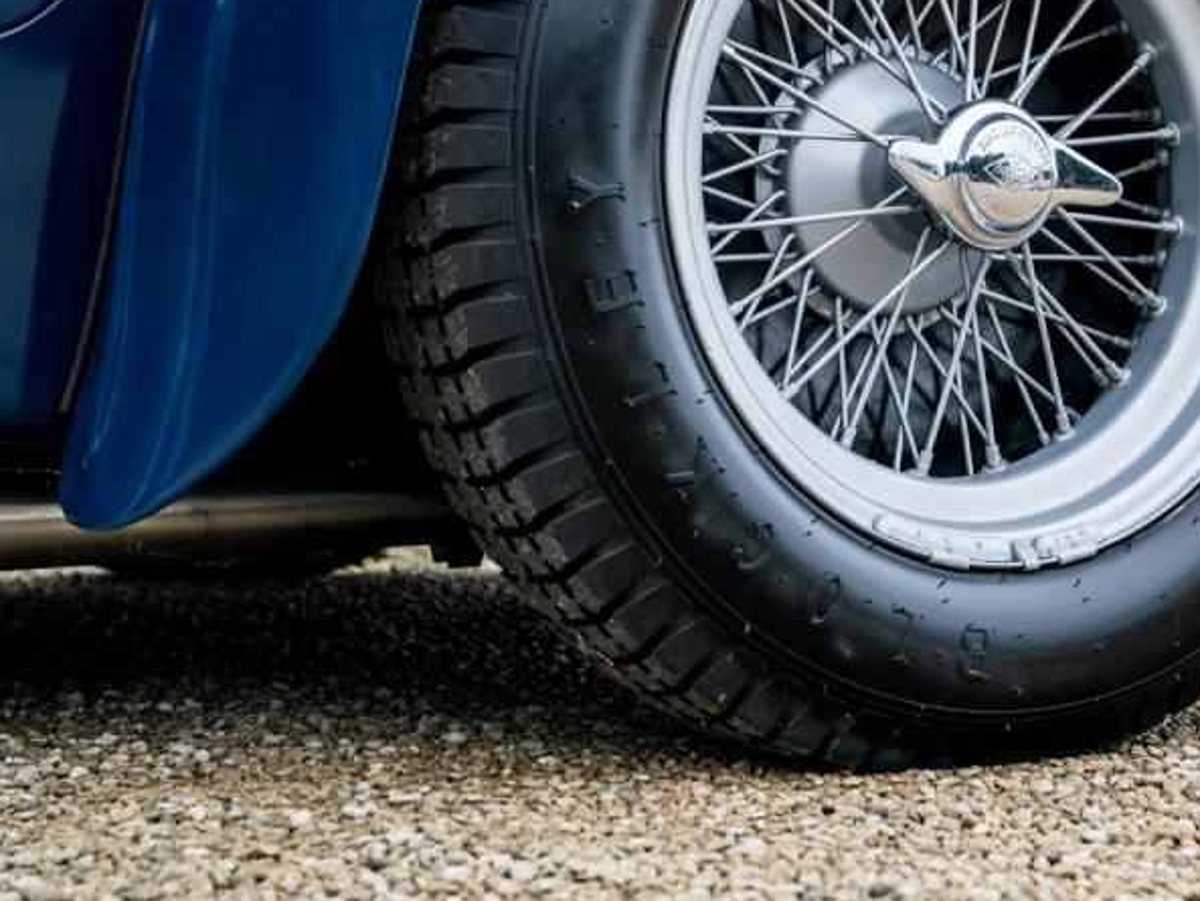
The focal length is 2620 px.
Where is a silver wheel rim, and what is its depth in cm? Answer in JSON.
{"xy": [986, 175], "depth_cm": 154.7}
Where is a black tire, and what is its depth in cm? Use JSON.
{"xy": [591, 264], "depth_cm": 138.5}
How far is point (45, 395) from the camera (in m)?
1.40
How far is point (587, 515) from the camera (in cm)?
137.4
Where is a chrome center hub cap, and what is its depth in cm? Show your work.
Location: (998, 175)
Opposite edges: (889, 160), (1122, 189)
Size in the image = √((1122 − 889)² + (189 − 160)²) = 235 px
Real size ≈ 13.9 cm
Distance = focal length × real size / size in the image = 2620 × 13.9 / 235 = 155.0 cm
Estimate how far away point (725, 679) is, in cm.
140.5
